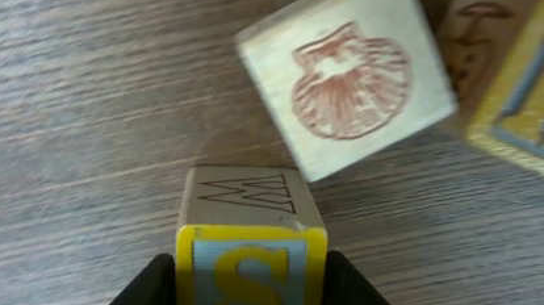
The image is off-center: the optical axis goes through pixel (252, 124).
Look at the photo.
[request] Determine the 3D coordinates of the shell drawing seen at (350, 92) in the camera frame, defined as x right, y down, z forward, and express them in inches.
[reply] (0.7, -0.2, 3.0)
